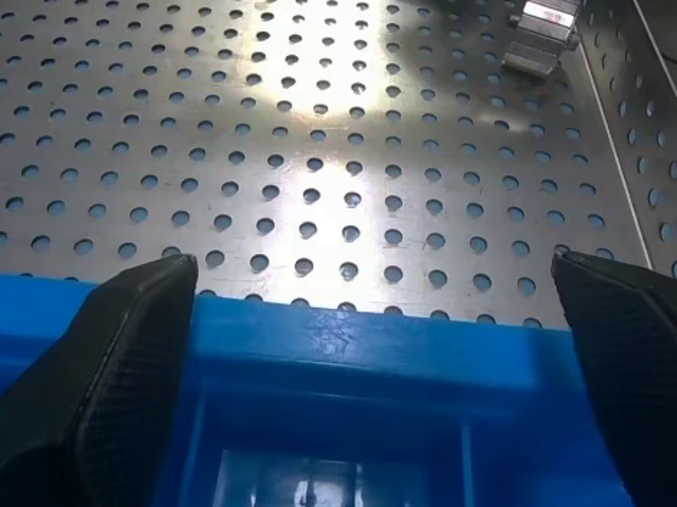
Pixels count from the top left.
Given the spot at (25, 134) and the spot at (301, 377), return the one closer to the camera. the spot at (301, 377)
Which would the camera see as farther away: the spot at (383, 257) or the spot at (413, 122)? the spot at (413, 122)
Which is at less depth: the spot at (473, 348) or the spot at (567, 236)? the spot at (473, 348)
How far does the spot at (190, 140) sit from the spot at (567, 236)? 14.8 cm
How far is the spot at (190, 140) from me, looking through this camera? 21.9 cm
